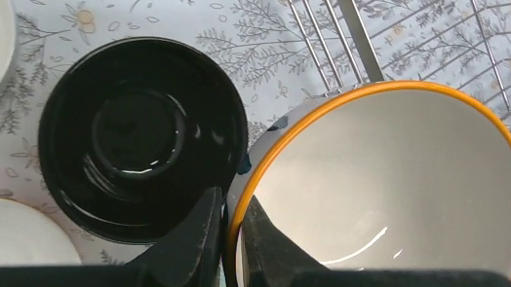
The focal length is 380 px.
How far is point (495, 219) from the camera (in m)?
0.148
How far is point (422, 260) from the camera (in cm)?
16.8
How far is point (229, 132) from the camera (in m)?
0.230
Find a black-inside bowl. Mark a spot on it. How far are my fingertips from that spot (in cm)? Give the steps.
Where the fingertips would meet: at (231, 201), depth ≈ 14.9 cm
Black-inside bowl: at (143, 123), depth ≈ 24.7 cm
Forward = object depth - fingertip depth = 24.7 - 14.9 = 9.8 cm
Right of the fingertips ≈ -5.8 cm
Down from the fingertips ≈ -3.9 cm
Total distance = √(forward² + right² + down²) = √(9.8² + (-5.8)² + (-3.9)²) = 12.0 cm
